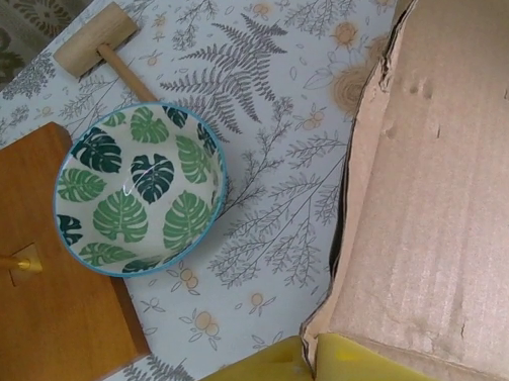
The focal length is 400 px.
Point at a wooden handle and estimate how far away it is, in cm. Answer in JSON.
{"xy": [108, 55], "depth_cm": 34.0}
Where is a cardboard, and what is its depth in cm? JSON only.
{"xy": [471, 265], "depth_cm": 15.2}
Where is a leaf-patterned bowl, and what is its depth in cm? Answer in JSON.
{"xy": [140, 194], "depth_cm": 30.9}
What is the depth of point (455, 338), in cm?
14.5
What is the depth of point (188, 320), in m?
0.290
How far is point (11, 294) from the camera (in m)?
0.296
